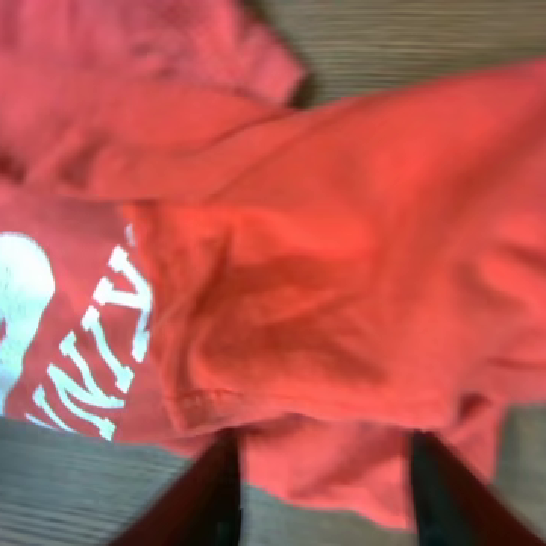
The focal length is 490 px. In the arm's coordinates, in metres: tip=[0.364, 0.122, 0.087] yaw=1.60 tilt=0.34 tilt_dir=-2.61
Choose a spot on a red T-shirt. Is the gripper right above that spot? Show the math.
Red T-shirt: pixel (426, 255)
Spot straight below the gripper: (373, 346)
Error right in the picture ~ 0.017 m
Error up in the picture ~ 0.031 m
Picture right, in the arm's axes = (cos(yaw), sin(yaw)) = (cos(1.60), sin(1.60)) = (-0.029, 1.000)
Picture up, in the arm's axes = (-sin(yaw), cos(yaw)) = (-1.000, -0.029)
Move = error right * picture right + error up * picture up = 0.017 * (-0.029, 1.000) + 0.031 * (-1.000, -0.029) = (-0.031, 0.016) m
New position = tip + move = (0.364, 0.122) + (-0.031, 0.016) = (0.333, 0.138) m
Distance to move = sqrt((-0.031)**2 + 0.016**2) = 0.035 m
Lined up (within 0.02 m)? 0.035 >= 0.02, so no
